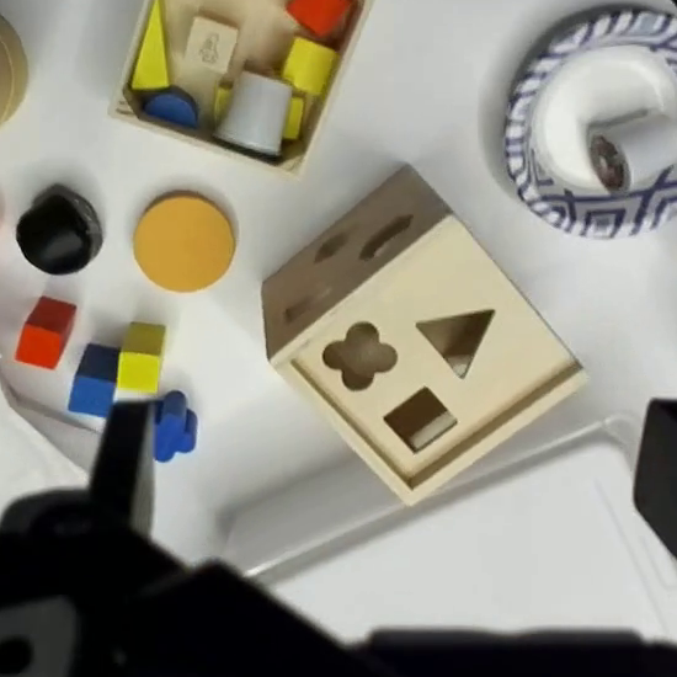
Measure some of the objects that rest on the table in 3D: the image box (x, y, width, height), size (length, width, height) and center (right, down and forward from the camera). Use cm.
wooden shape sorter box: [262, 167, 324, 336]; [15.2, 14.0, 13.9]; [4.3, -1.1, 62.7] cm
black bottle cap: [16, 186, 87, 90]; [5.3, 5.2, 4.6]; [-19.3, -7.8, 62.0] cm

